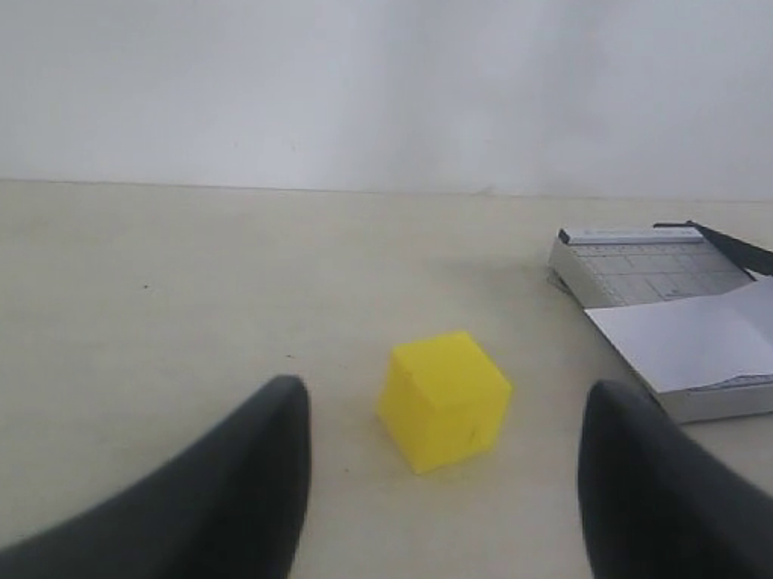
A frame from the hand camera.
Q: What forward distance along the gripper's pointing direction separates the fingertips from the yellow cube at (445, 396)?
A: Estimated 0.295 m.
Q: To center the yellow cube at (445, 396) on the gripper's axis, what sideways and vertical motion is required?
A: Move the gripper 0.002 m right and 0.169 m down.
